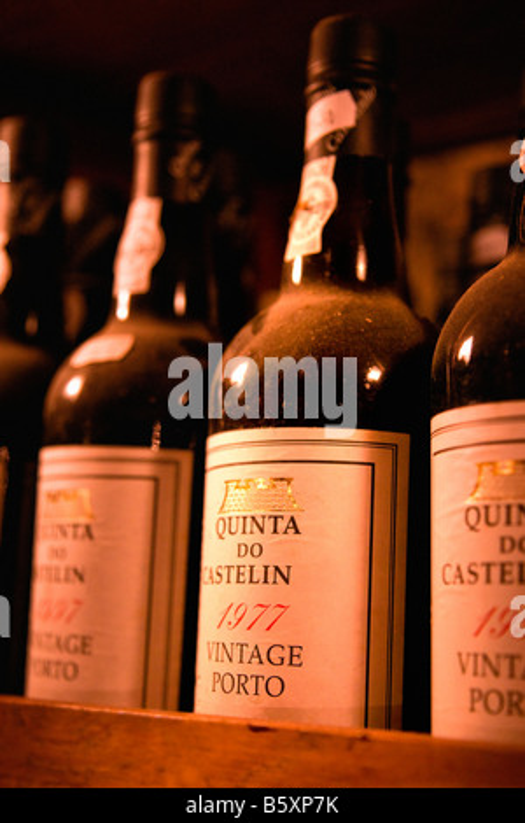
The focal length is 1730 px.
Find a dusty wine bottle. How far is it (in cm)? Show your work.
Position in the image: (307, 452)
Edge pixels: (296, 720), (359, 21)
Size in pixels = √((359 - 296)² + (720 - 21)²) = 702 px
Actual size ≈ 26.5 cm
Depth = focal length · actual size / size in pixels = 1730 · 26.5 / 702 = 65.3 cm
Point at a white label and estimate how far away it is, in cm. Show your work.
Position in the image: (305, 576)
Edge pixels: (298, 720), (308, 429)
Size in pixels = √((308 - 298)² + (720 - 429)²) = 291 px
Actual size ≈ 10.8 cm
Depth = focal length · actual size / size in pixels = 1730 · 10.8 / 291 = 64.2 cm
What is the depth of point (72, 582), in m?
0.746
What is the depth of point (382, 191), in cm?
72.2
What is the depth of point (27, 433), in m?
0.842
